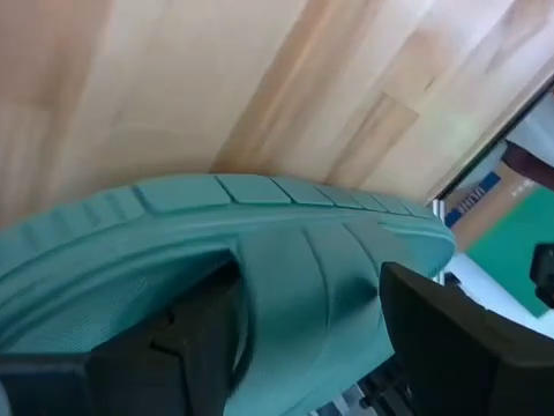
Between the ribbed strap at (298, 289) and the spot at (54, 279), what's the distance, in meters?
Around 0.058 meters.

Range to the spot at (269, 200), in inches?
The depth is 4.6 inches.

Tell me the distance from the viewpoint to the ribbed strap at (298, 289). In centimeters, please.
10.1 centimeters or so.

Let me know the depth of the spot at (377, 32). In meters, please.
Around 0.129 meters.

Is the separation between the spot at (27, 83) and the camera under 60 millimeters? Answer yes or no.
No.

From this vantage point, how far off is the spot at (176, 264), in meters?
The depth is 0.088 meters.

